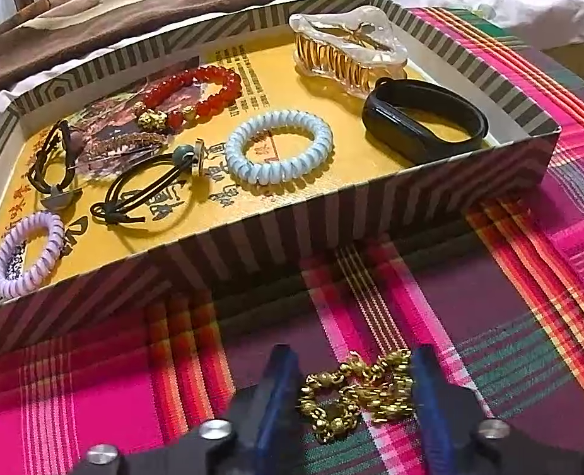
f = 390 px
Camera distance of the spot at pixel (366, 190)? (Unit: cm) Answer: 13.2 cm.
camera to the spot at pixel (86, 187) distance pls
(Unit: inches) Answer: 8.0 in.
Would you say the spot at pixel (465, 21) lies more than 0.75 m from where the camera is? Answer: No.
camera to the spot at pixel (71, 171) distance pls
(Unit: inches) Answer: 7.8 in.
